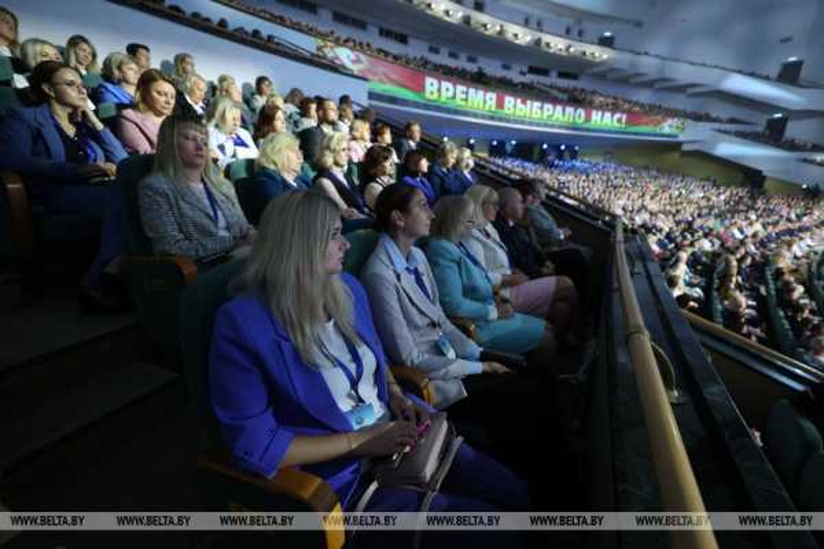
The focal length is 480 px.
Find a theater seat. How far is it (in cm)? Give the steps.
Position in the image: (210, 445)
Opposite edges: (186, 288), (306, 544)
Size in the image = √((306 − 186)² + (544 − 288)²) = 283 px
True size ≈ 68.4 cm
Distance = focal length × true size ÷ size in the image = 480 × 68.4 ÷ 283 = 116.0 cm
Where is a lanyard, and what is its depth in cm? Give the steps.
Position in the image: (348, 371)
Opposite edges: (341, 334), (361, 402)
Size in the image = √((361 − 341)² + (402 − 334)²) = 71 px
True size ≈ 19.4 cm
Distance = focal length × true size ÷ size in the image = 480 × 19.4 ÷ 71 = 131.2 cm
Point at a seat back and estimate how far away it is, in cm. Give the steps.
Position in the image: (201, 342)
Opposite edges: (201, 449), (209, 271)
Size in the image = √((209 − 201)² + (449 − 271)²) = 178 px
True size ≈ 44.4 cm
Distance = focal length × true size ÷ size in the image = 480 × 44.4 ÷ 178 = 119.7 cm
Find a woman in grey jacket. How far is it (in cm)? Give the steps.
Position in the image: (438, 336)
Opposite edges: (375, 205), (521, 463)
Size in the image = √((521 − 375)² + (463 − 205)²) = 296 px
True size ≈ 108.7 cm
Distance = focal length × true size ÷ size in the image = 480 × 108.7 ÷ 296 = 176.3 cm
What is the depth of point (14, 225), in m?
1.964
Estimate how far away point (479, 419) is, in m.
1.725
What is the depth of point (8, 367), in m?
1.552
